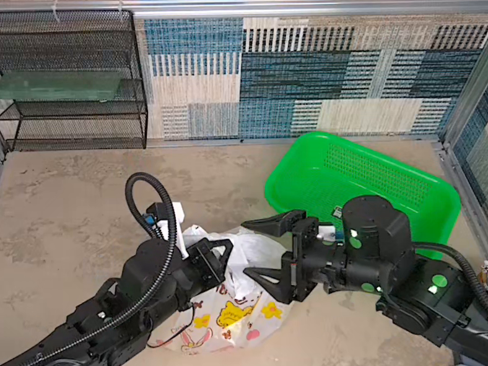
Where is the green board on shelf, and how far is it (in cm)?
(33, 85), 100.1 cm
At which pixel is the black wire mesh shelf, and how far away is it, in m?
(56, 78), 1.091 m
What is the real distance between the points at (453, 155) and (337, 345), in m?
0.67
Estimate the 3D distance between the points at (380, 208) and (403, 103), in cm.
77.4
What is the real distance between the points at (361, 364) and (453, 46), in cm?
73.3
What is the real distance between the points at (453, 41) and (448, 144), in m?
0.31
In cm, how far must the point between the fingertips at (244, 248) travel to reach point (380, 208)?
21.7
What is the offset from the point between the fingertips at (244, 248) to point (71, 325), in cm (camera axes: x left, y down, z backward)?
21.3, 7.4, 13.0
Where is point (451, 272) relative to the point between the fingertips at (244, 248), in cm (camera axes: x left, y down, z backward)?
-21.8, 0.7, 16.0
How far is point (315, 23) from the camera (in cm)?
101.8
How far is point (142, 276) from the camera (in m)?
0.55
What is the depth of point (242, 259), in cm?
74.2
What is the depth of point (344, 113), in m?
1.22
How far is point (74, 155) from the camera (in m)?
1.22
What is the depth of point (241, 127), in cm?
124.3
